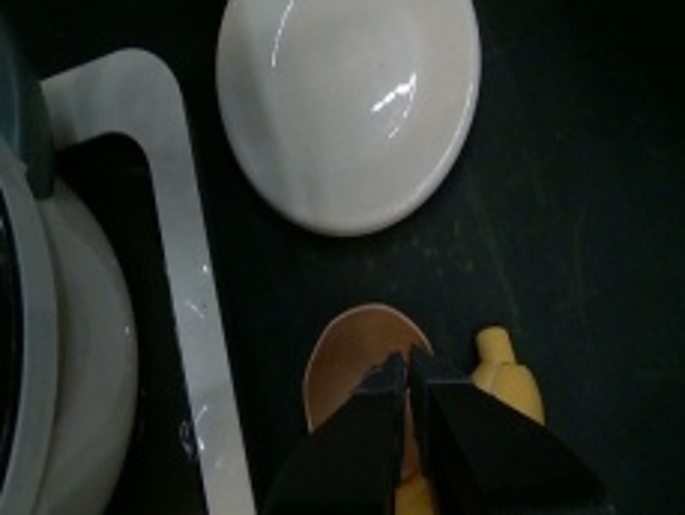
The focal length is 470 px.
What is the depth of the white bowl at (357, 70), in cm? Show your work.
True size ≈ 9.7 cm
Edges: (216, 85), (477, 85)
Size in the image = 477 - 216 = 261 px
Distance = focal length × true size / size in the image = 470 × 9.7 / 261 = 17.5 cm
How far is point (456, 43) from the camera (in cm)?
17.6
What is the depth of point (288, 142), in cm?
17.4
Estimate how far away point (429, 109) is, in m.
0.175
